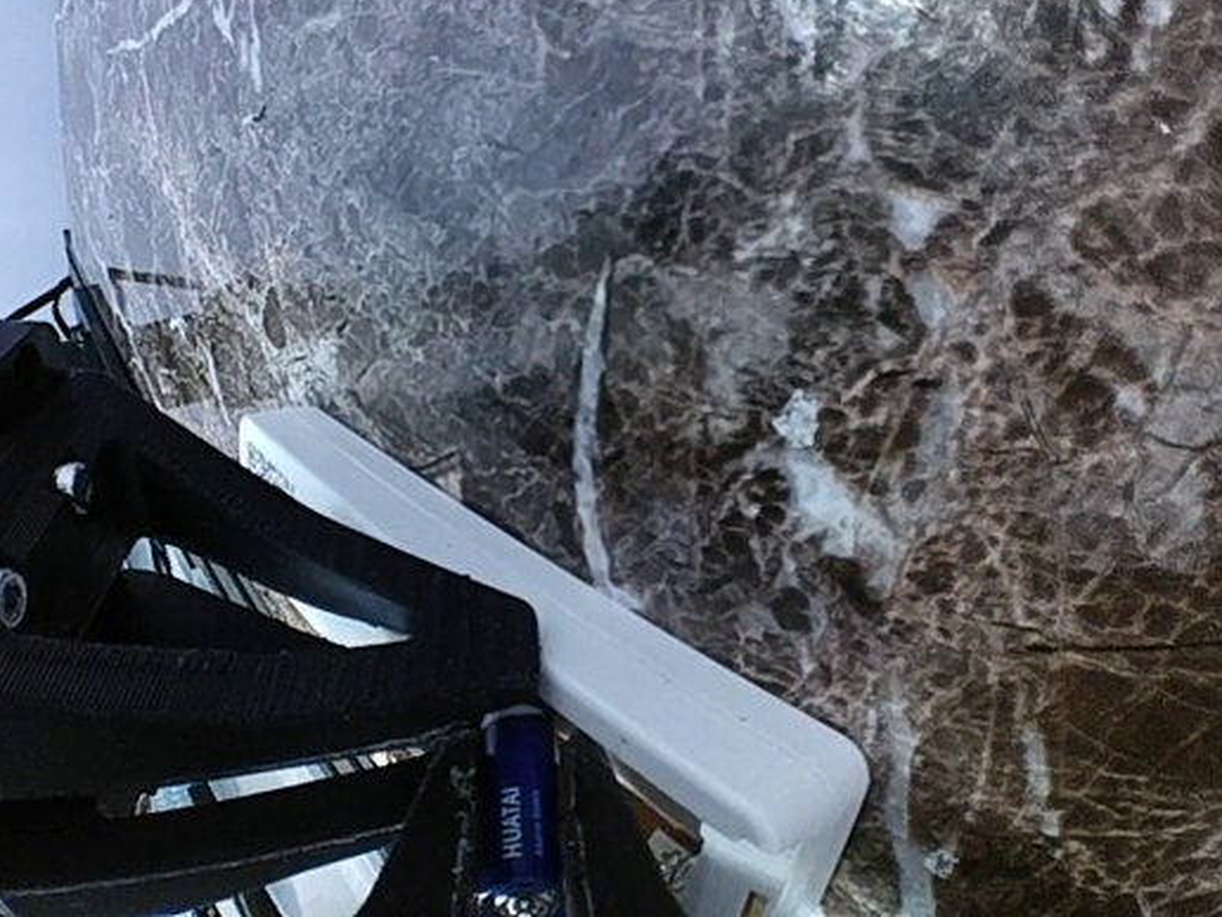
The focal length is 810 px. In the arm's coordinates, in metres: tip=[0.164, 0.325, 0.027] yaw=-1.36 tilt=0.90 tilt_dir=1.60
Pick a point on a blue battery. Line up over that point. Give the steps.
Blue battery: at (524, 868)
Spot straight below the gripper: (652, 684)
Error right in the picture ≈ 0.014 m (measured parallel to the ground, though from here the point appears left of the landing spot)
Error up in the picture ≈ 0.001 m
Picture right, in the arm's axes = (cos(yaw), sin(yaw)) = (cos(-1.36), sin(-1.36)) = (0.209, -0.978)
Picture up, in the arm's axes = (-sin(yaw), cos(yaw)) = (0.978, 0.209)
Move = error right × picture right + error up × picture up = 0.014 × (0.209, -0.978) + 0.001 × (0.978, 0.209) = (0.004, -0.013) m
Goal = tip + move = (0.164, 0.325) + (0.004, -0.013) = (0.168, 0.312) m
Distance to move = √(0.004² + (-0.013)²) = 0.014 m
Lined up before moving (within 0.02 m)? 0.014 < 0.02, so yes
